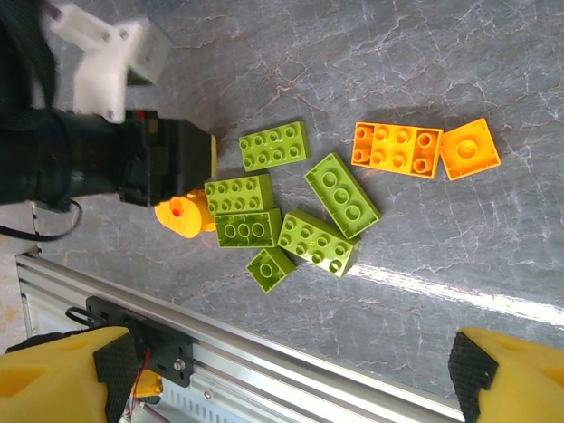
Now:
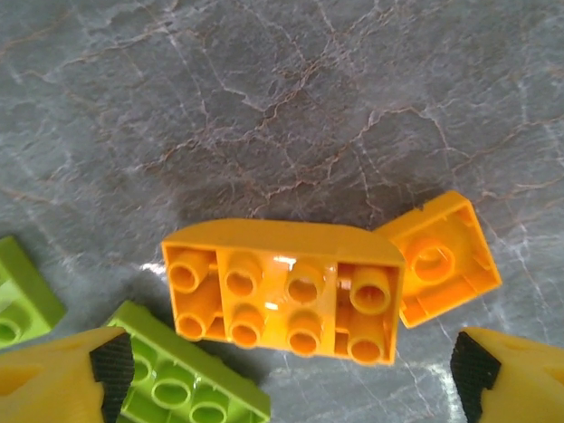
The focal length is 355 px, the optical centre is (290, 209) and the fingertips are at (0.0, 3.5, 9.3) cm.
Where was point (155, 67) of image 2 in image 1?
[370, 62]
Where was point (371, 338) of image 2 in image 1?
[423, 159]
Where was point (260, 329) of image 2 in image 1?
[383, 156]
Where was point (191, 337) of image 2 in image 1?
[356, 161]
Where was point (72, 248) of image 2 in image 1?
[321, 129]
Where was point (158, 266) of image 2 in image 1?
[350, 140]
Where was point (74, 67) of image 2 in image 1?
[344, 61]
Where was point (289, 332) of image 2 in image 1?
[393, 157]
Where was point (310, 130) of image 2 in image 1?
[423, 89]
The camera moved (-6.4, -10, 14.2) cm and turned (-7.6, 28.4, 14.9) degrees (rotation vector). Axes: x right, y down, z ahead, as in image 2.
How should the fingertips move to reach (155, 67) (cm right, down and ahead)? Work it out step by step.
Match in image 1: (370, 62)
Lens distortion: small
Corrected for the turn = (370, 62) rotated by (7.6, -28.4, -14.9) degrees = (138, 2)
Disparity in y = 2 - 67 = -65 px
Pixels from centre = 2 - 209 = -207 px
Depth = (focal length * move down - pixels from centre * move ahead) / disparity = (355 * (-10) - (-207) * 14.2) / (-65) = (-3550 - (-2939.4)) / (-65) = -610.6 / (-65) = 9.4 cm
Right of the camera = (x - centre x) * depth / focal length = (155 - 290) * 9.4 / 355 = -3.6 cm
Down from the camera = (y - centre y) * depth / focal length = (67 - 209) * 9.4 / 355 = -3.8 cm
From the fingertips = (right, down, depth) - fingertips = (-3.6, -3.8, 9.4) - (0.0, 3.5, 9.3) = (-3.6, -7.3, 0.1) cm
Between the fingers? no
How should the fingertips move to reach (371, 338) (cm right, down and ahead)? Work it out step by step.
Match in image 1: (423, 159)
Lens distortion: small
Corrected for the turn = (423, 159) rotated by (7.6, -28.4, -14.9) degrees = (221, 103)
Disparity in y = 103 - 338 = -235 px
Pixels from centre = 103 - 209 = -106 px
Depth = (focal length * move down - pixels from centre * move ahead) / disparity = (355 * (-10) - (-106) * 14.2) / (-235) = (-3550 - (-1505.2)) / (-235) = -2044.8 / (-235) = 8.7 cm
Right of the camera = (x - centre x) * depth / focal length = (371 - 290) * 8.7 / 355 = 2.0 cm
Down from the camera = (y - centre y) * depth / focal length = (338 - 209) * 8.7 / 355 = 3.2 cm
From the fingertips = (right, down, depth) - fingertips = (2.0, 3.2, 8.7) - (0.0, 3.5, 9.3) = (2.0, -0.3, -0.6) cm
Between the fingers? yes
